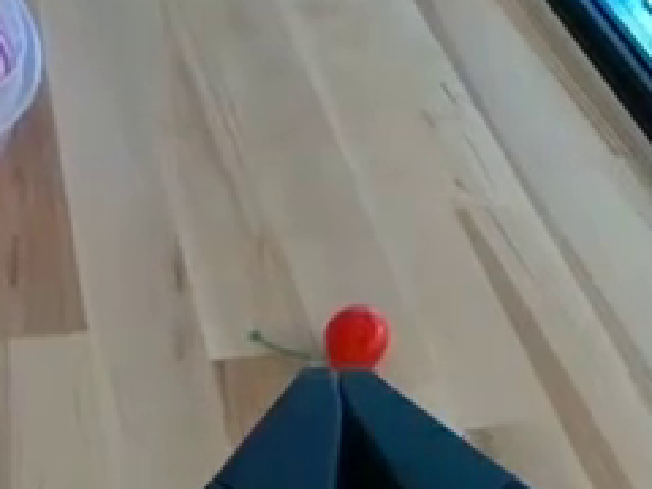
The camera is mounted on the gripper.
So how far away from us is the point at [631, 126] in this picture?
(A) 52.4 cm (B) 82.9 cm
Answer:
(A) 52.4 cm
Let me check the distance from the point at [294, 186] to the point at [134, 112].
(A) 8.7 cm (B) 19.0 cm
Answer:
(A) 8.7 cm
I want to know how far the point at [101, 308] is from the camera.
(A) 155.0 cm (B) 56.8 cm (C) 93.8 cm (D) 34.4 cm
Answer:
(D) 34.4 cm
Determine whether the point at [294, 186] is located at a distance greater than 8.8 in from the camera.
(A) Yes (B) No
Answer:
(A) Yes
